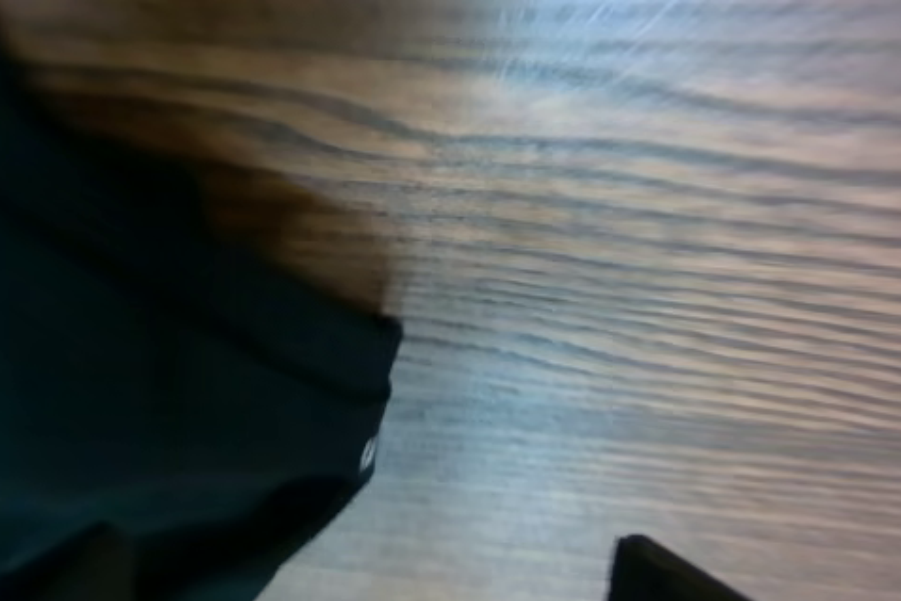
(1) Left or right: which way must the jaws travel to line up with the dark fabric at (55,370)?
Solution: Left
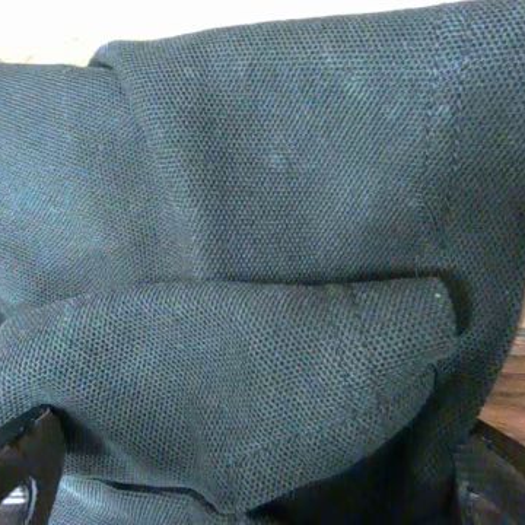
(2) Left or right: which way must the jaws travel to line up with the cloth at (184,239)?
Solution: Left
